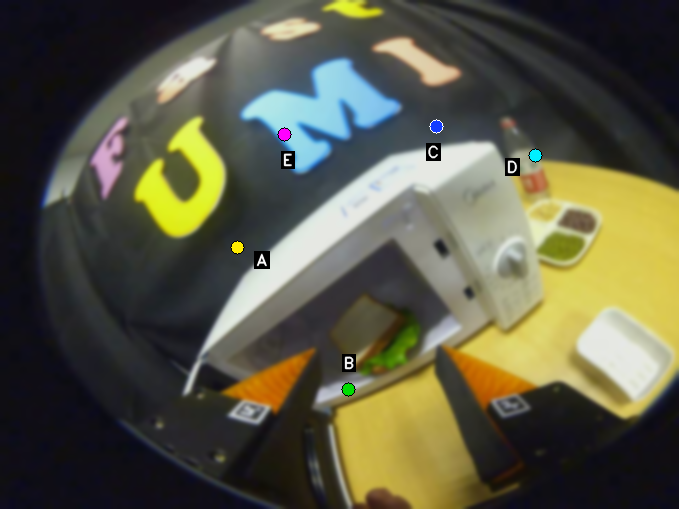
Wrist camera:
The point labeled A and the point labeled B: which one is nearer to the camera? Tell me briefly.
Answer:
The point labeled B is closest.
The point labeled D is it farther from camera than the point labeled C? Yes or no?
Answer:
No.
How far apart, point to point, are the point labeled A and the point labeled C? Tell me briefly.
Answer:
Looks like 66.2 centimetres.
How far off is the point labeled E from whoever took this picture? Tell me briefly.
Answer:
The point labeled E sits about 49.4 centimetres away.
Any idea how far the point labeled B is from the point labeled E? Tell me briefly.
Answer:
Looks like 63.6 centimetres.
